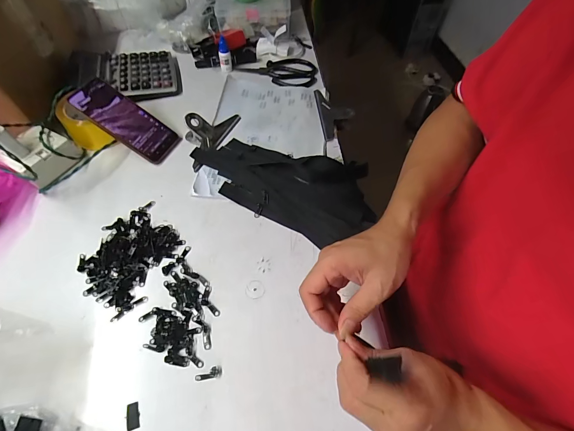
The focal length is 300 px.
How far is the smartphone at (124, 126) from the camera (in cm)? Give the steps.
Edges: (79, 88), (169, 153)
Actual span parallel to the image plane ~ 19.0 cm
Span in pixels = sqrt((169 - 79)**2 + (153 - 88)**2) = 111 px
Depth = focal length * actual span / span in pixels = 300 * 19.0 / 111 = 51.4 cm
